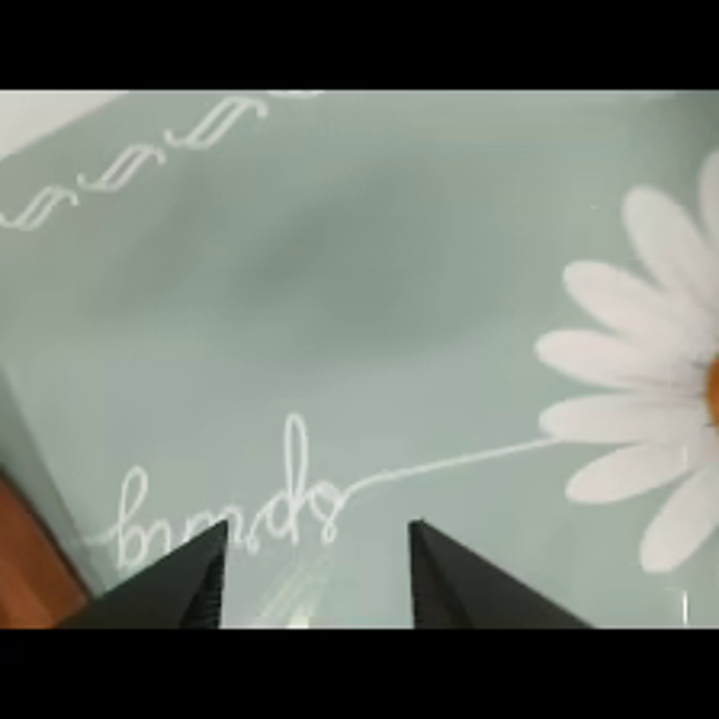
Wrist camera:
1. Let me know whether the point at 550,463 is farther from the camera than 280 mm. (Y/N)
N
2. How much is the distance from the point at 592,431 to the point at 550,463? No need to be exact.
15 mm
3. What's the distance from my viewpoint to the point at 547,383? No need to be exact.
210 mm
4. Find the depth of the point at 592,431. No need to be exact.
210 mm
